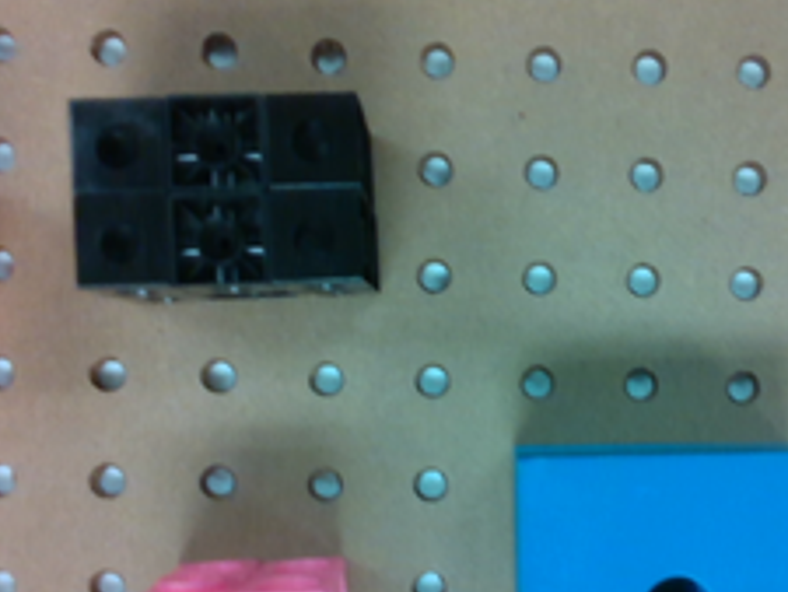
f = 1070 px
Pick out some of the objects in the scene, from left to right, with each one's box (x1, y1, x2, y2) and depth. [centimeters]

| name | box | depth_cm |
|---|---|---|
| black plastic cube block | [70, 98, 168, 193] | 21.8 |
| black plastic cube block | [74, 193, 172, 294] | 21.9 |
| black plastic cube block | [168, 98, 266, 189] | 21.9 |
| black plastic cube block | [172, 193, 266, 287] | 22.0 |
| black plastic cube block | [266, 189, 378, 294] | 21.9 |
| black plastic cube block | [266, 95, 375, 200] | 21.9 |

